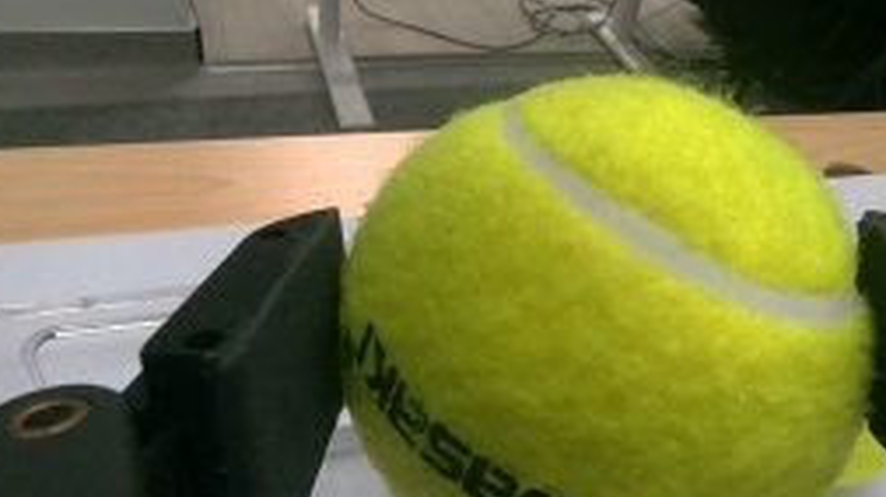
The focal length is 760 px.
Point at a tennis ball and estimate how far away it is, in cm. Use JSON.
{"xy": [604, 337], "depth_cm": 8.1}
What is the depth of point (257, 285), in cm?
8.7
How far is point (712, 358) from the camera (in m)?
0.082
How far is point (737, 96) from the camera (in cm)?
203.4
